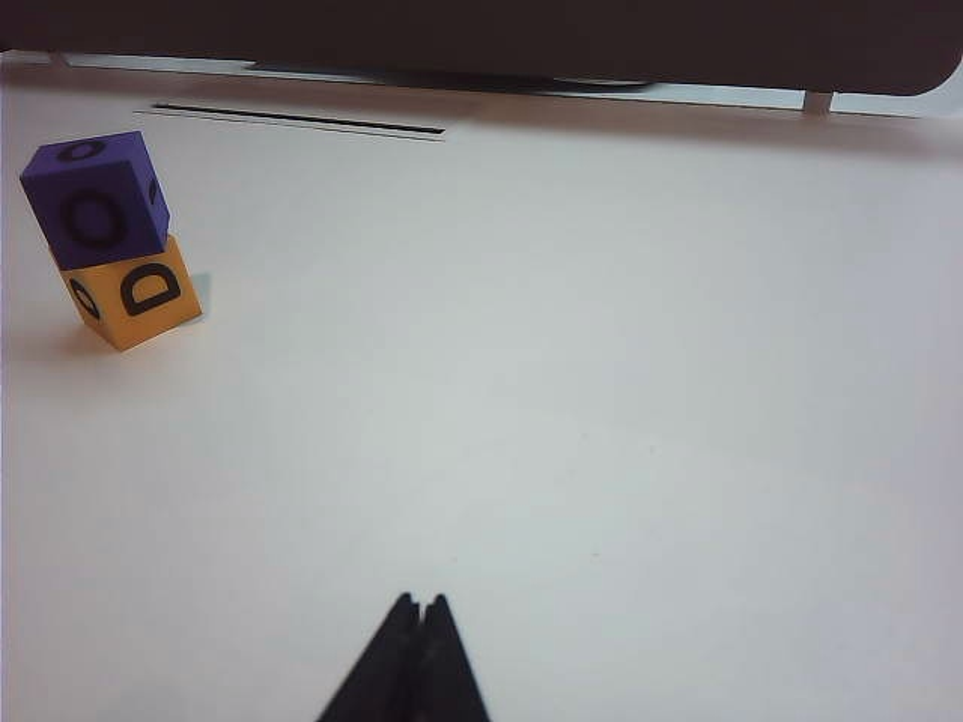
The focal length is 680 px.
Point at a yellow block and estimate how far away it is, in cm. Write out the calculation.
Pixel: (131, 300)
Endpoints: (80, 315), (187, 275)
Span in pixels = √((187 - 80)² + (315 - 275)²) = 114 px
True span ≈ 6.4 cm
Depth = focal length × true span / span in pixels = 680 × 6.4 / 114 = 38.2 cm
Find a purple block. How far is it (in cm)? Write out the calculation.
Pixel: (92, 188)
Endpoints: (84, 141), (107, 262)
Span in pixels = √((107 - 84)² + (262 - 141)²) = 123 px
True span ≈ 6.4 cm
Depth = focal length × true span / span in pixels = 680 × 6.4 / 123 = 35.4 cm
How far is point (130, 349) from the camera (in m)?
0.378
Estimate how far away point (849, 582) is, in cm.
23.6
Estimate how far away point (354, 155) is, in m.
0.610
